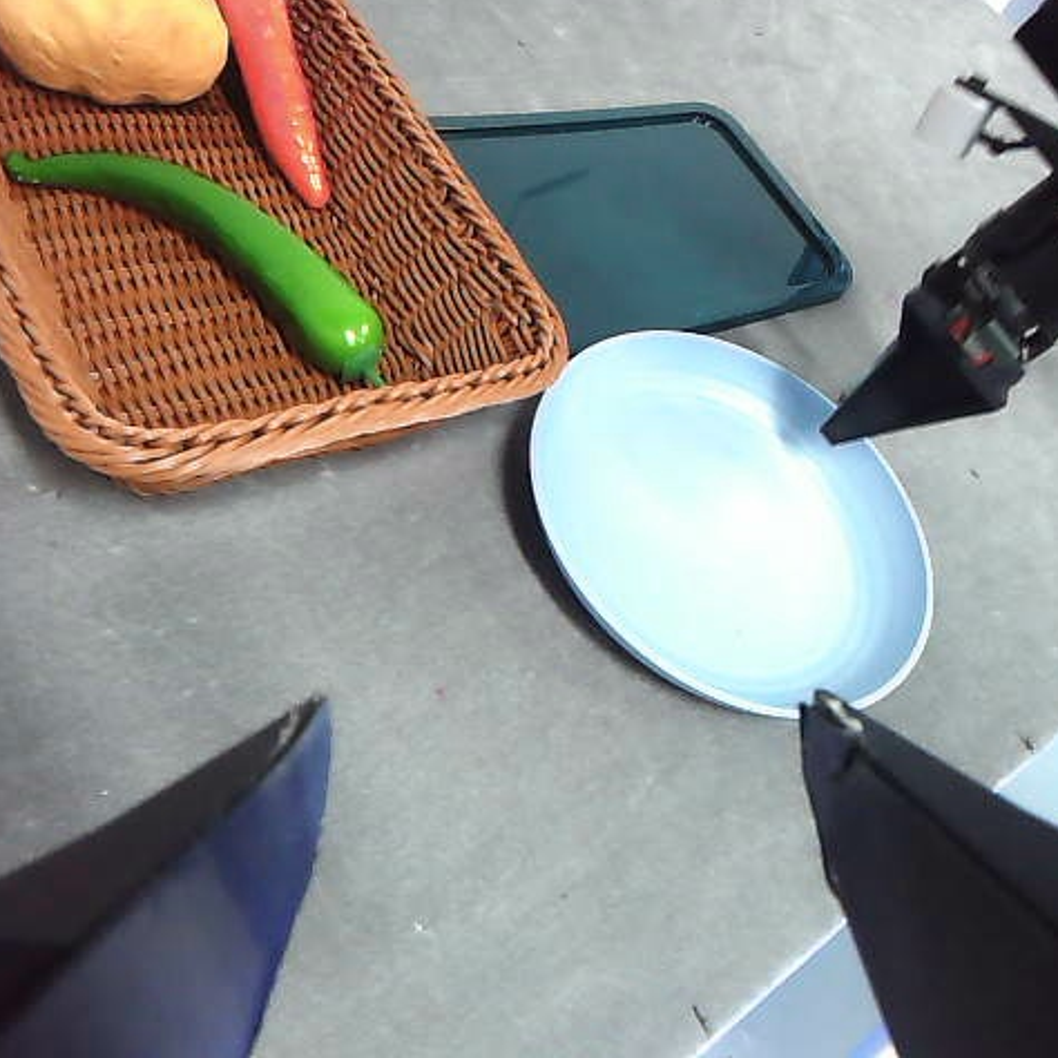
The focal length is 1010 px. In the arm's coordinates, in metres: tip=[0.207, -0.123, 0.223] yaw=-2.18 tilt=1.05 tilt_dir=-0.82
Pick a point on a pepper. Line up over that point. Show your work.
Pepper: pixel (322, 315)
Going straight down, the gripper lands at: (315, 1047)
Gap right in the picture: about -0.041 m
Gap up in the picture: about 0.239 m
Picture right, in the arm's axes = (cos(yaw), sin(yaw)) = (cos(-2.18), sin(-2.18)) = (-0.572, -0.820)
Picture up, in the arm's axes = (-sin(yaw), cos(yaw)) = (0.820, -0.572)
Move = gap right * picture right + gap up * picture up = -0.041 * (-0.572, -0.820) + 0.239 * (0.820, -0.572) = (0.219, -0.103) m
Target = tip + move = (0.207, -0.123) + (0.219, -0.103) = (0.426, -0.226) m
Distance to move = sqrt(0.219^2 + (-0.103)^2) = 0.242 m
Lined up before moving (within 0.02 m)? 0.242 >= 0.02, so no
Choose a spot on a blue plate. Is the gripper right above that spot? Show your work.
Blue plate: pixel (748, 554)
Going straight down, the gripper lands at: (315, 1047)
Gap right in the picture: about 0.164 m
Gap up in the picture: about 0.211 m
Picture right, in the arm's axes = (cos(yaw), sin(yaw)) = (cos(-2.18), sin(-2.18)) = (-0.572, -0.820)
Picture up, in the arm's axes = (-sin(yaw), cos(yaw)) = (0.820, -0.572)
Move = gap right * picture right + gap up * picture up = 0.164 * (-0.572, -0.820) + 0.211 * (0.820, -0.572) = (0.079, -0.255) m
Target = tip + move = (0.207, -0.123) + (0.079, -0.255) = (0.286, -0.378) m
Distance to move = sqrt(0.079^2 + (-0.255)^2) = 0.267 m
Lined up (within 0.02 m)? 0.267 >= 0.02, so no
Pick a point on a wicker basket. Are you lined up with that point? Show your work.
Wicker basket: pixel (148, 364)
Going straight down, the gripper lands at: (315, 1047)
Gap right in the picture: about -0.098 m
Gap up in the picture: about 0.219 m
Picture right, in the arm's axes = (cos(yaw), sin(yaw)) = (cos(-2.18), sin(-2.18)) = (-0.572, -0.820)
Picture up, in the arm's axes = (-sin(yaw), cos(yaw)) = (0.820, -0.572)
Move = gap right * picture right + gap up * picture up = -0.098 * (-0.572, -0.820) + 0.219 * (0.820, -0.572) = (0.236, -0.045) m
Target = tip + move = (0.207, -0.123) + (0.236, -0.045) = (0.443, -0.168) m
Distance to move = sqrt(0.236^2 + (-0.045)^2) = 0.240 m
Lined up (within 0.02 m)? 0.240 >= 0.02, so no
